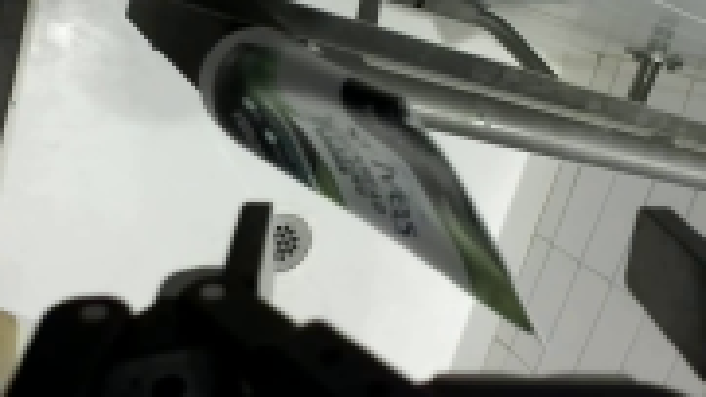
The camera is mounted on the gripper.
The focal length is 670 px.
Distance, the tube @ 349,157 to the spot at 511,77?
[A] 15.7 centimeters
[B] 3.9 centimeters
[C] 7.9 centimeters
A
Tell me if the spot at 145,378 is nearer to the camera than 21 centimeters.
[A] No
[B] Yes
B
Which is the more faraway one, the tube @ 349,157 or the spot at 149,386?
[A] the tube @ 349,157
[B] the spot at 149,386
A
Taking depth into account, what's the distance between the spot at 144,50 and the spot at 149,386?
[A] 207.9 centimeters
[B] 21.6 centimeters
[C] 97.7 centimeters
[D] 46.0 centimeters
C
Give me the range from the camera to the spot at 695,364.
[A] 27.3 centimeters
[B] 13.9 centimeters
B
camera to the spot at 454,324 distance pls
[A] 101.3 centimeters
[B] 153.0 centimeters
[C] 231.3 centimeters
B
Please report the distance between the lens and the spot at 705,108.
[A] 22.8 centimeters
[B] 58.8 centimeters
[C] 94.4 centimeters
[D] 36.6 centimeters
C
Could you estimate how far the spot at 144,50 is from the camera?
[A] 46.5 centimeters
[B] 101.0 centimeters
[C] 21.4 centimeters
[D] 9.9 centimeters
B
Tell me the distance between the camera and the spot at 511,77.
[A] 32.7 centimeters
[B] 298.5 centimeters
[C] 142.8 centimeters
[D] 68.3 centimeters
A
